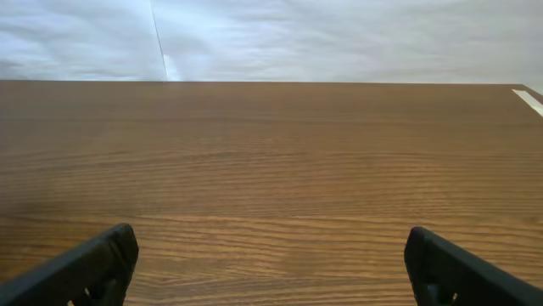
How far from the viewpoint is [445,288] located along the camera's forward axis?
0.08 m

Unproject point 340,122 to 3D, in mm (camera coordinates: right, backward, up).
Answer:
(121, -478, 57)

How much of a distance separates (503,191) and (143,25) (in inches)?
25.91

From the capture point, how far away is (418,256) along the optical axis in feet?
0.30

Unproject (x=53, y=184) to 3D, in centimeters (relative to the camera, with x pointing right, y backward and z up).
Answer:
(-28.1, -35.7, -3.6)

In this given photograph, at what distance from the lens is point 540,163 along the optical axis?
1.291 feet

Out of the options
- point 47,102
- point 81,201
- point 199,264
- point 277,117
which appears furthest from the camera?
point 47,102

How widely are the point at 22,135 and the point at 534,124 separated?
85.6 centimetres

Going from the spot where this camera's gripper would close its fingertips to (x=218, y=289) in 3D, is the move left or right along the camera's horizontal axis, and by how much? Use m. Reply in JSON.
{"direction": "left", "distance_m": 0.047}

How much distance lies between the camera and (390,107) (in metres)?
0.52

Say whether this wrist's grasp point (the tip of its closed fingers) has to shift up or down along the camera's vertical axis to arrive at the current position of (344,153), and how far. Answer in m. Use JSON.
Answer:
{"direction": "up", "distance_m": 0.034}

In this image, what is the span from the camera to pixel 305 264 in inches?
10.55

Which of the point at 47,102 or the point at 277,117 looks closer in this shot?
the point at 277,117

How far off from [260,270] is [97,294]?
0.20 metres

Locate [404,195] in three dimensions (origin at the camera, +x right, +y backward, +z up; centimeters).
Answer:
(16.6, -34.2, -4.8)

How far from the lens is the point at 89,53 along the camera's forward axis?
587mm

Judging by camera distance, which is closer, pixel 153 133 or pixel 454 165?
pixel 454 165

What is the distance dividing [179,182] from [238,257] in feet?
0.46

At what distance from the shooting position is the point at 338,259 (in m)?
0.27

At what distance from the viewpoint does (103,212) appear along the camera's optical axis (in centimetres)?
32.0

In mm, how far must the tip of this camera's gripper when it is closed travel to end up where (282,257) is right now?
189

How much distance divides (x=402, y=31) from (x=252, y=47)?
0.989 ft

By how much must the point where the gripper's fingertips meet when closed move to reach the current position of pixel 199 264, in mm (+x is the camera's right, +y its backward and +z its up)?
(-68, -168, -74)

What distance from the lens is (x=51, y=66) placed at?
607 millimetres

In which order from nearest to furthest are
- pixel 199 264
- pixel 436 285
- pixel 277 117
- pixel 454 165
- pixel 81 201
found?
pixel 436 285, pixel 199 264, pixel 81 201, pixel 454 165, pixel 277 117

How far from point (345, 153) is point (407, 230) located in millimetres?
144

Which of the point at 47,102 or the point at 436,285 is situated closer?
the point at 436,285
